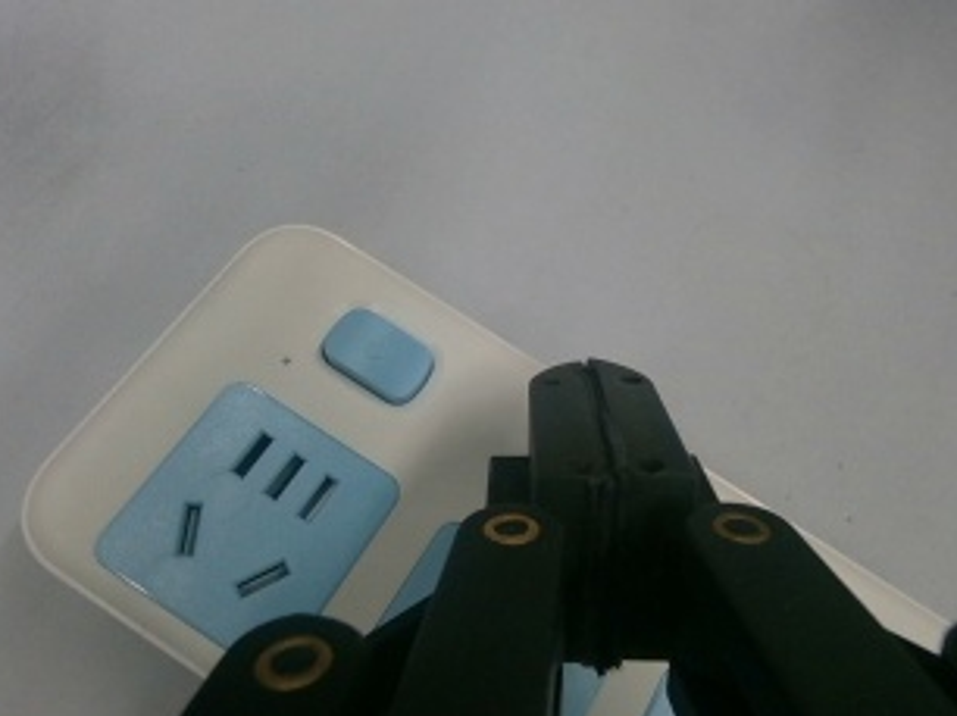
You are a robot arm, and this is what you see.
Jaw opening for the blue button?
1.2 cm

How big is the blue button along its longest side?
1.9 cm

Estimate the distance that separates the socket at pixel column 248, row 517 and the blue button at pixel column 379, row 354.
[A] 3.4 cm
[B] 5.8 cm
A

